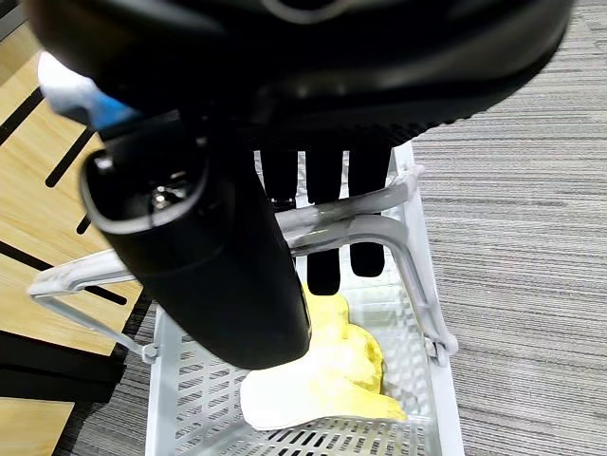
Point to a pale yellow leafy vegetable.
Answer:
(332,374)

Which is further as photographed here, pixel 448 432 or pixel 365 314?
pixel 365 314

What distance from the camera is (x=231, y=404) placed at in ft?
1.077

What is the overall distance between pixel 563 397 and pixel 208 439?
21.61 inches

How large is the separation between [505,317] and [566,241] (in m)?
0.219

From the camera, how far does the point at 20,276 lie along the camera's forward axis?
1.483 feet

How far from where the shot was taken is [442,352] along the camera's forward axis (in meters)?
0.194

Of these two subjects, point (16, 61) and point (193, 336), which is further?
point (16, 61)

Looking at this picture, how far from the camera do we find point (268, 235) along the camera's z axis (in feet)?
0.215

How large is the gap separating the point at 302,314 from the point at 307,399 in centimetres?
26.7

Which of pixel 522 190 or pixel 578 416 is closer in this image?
pixel 578 416

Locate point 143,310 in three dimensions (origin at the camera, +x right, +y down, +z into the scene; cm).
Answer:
(-39.0, 17.8, 70.2)

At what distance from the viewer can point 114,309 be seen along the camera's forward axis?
610 mm

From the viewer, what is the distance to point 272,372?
331mm

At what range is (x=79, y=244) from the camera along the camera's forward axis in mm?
537

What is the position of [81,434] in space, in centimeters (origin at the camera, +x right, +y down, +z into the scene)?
(-47.5, 42.3, 60.4)

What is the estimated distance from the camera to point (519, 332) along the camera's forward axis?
0.518 m

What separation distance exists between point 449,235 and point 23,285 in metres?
0.812
